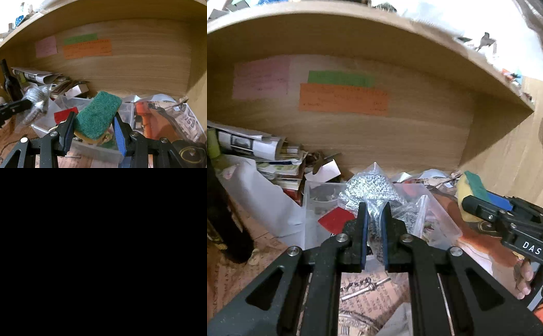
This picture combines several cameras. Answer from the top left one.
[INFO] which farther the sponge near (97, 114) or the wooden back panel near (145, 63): wooden back panel
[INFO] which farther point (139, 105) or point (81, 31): point (139, 105)
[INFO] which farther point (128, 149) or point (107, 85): point (107, 85)
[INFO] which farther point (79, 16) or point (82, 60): point (82, 60)
